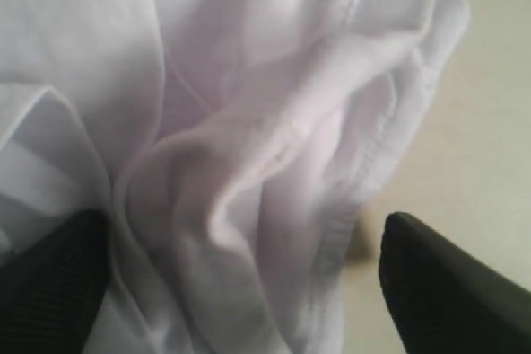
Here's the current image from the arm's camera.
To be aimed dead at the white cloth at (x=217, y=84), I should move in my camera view up.
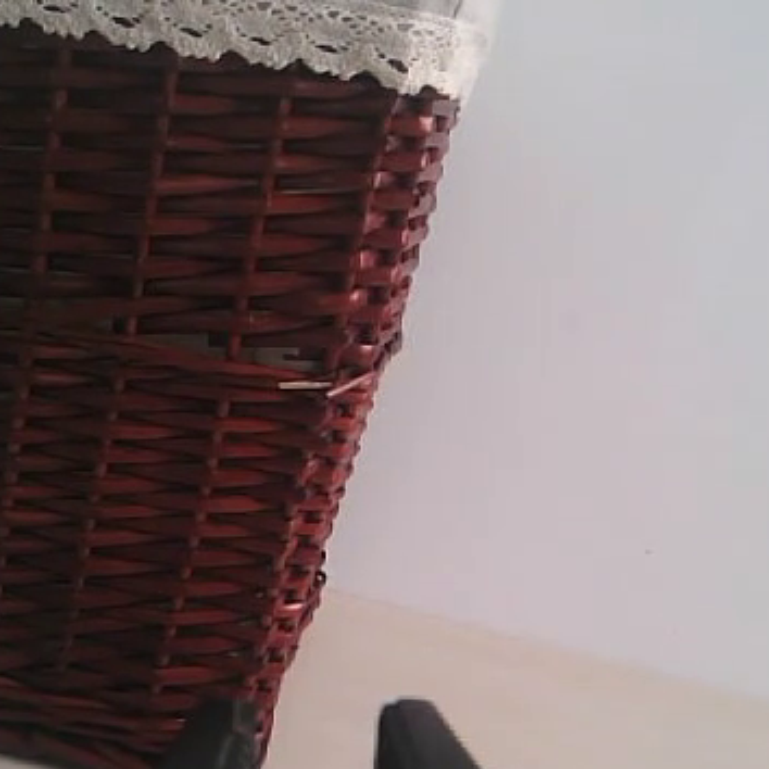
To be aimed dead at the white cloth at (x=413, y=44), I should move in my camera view up.
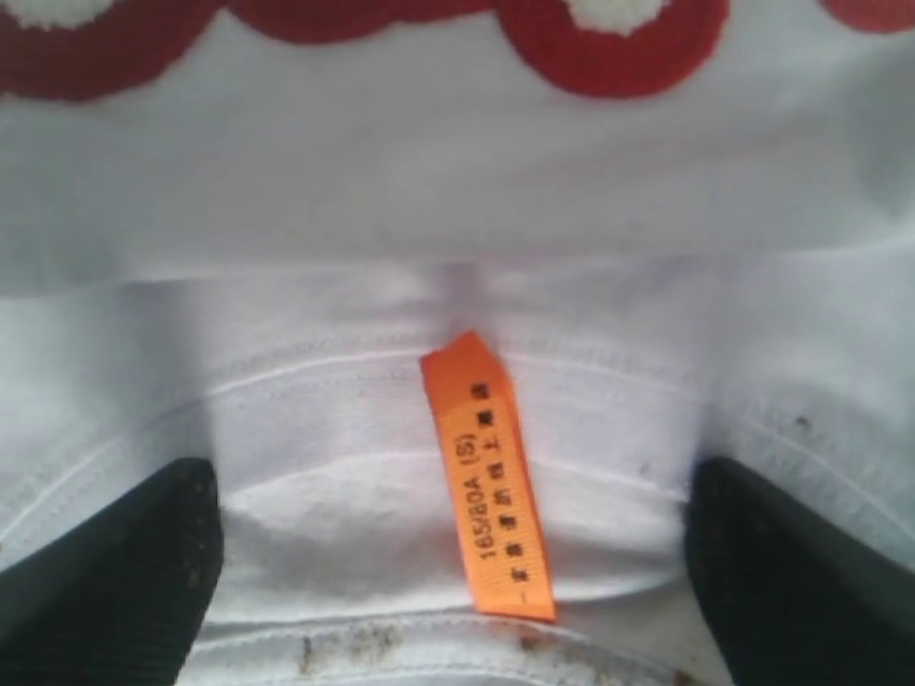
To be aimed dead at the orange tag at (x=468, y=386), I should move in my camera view up.
